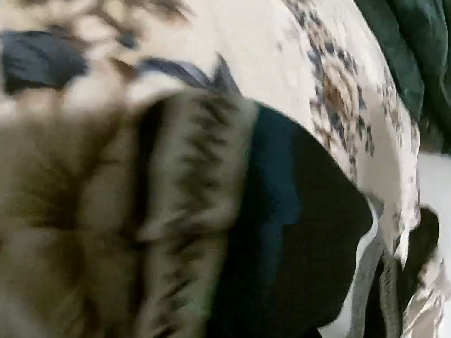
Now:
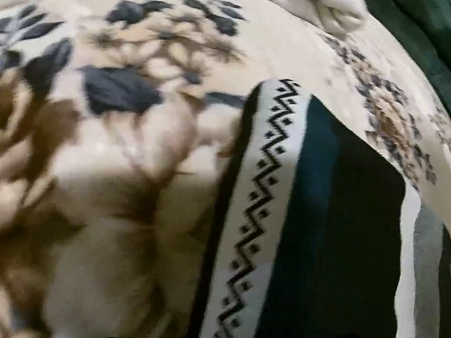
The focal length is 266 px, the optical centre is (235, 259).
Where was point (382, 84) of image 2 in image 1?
[335, 52]
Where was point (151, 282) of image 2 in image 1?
[83, 294]
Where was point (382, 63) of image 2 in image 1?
[339, 30]
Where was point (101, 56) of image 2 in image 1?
[24, 16]
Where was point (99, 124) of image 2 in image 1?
[11, 107]
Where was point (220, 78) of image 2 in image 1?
[159, 41]
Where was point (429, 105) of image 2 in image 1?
[379, 75]
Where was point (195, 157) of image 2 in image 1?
[121, 142]
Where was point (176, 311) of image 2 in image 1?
[111, 321]
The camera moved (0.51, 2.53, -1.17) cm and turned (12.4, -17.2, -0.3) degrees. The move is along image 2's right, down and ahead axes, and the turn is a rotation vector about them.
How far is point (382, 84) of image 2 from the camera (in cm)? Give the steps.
In image 1: (335, 52)
Lens distortion: too large to triangulate
Estimated depth ≈ 25.4 cm
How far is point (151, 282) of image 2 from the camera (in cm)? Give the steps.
In image 1: (83, 294)
Lens distortion: too large to triangulate
Estimated depth ≈ 11.6 cm
